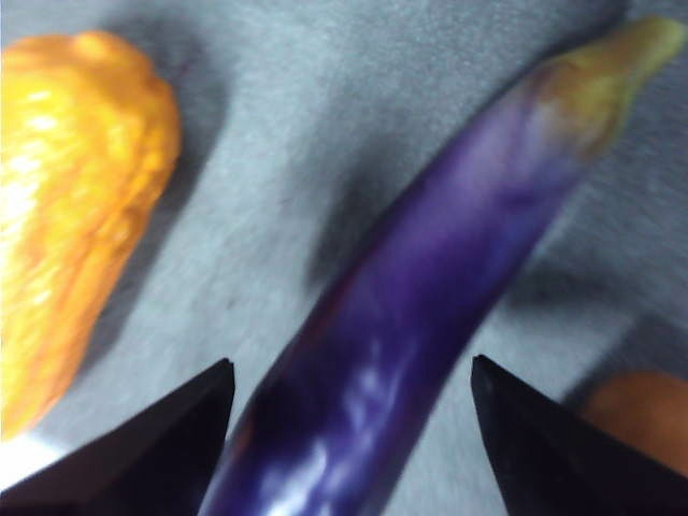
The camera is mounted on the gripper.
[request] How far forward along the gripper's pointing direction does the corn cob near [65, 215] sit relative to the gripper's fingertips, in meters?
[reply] 0.012 meters in the pointing direction.
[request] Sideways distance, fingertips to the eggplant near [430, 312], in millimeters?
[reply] 18 millimeters to the right or so.
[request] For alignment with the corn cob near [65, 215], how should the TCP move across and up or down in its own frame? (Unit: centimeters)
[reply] Move 7.2 centimeters to the left and 3.8 centimeters up.
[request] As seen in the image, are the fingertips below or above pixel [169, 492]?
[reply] In the image, the fingertips are above pixel [169, 492].
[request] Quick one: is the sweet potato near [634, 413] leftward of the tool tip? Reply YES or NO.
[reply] NO
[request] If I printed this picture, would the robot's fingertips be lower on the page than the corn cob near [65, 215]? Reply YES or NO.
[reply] YES.
